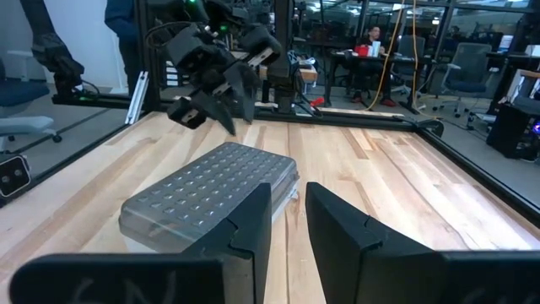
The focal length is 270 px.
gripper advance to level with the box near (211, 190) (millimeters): 176
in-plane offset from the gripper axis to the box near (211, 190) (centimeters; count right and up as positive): -8, -9
